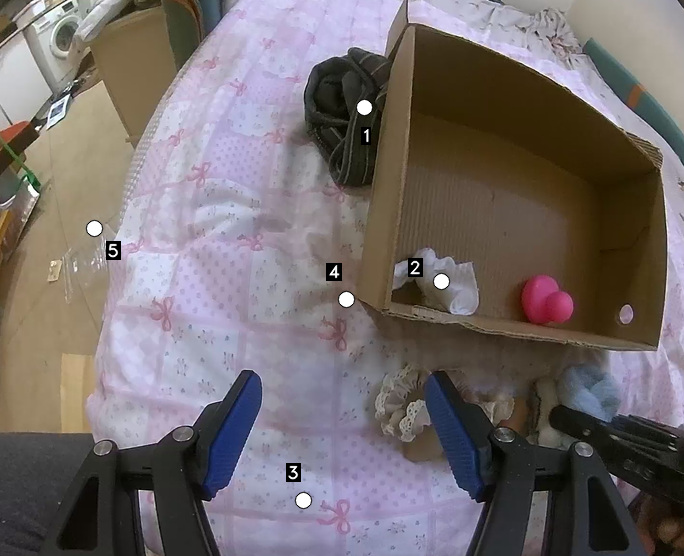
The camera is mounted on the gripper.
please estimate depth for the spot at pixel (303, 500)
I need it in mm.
144
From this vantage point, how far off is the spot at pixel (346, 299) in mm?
211
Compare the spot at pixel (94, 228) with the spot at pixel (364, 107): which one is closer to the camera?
spot at pixel (364, 107)
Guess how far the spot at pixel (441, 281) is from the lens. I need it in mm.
189
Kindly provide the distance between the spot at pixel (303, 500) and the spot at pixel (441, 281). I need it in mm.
167
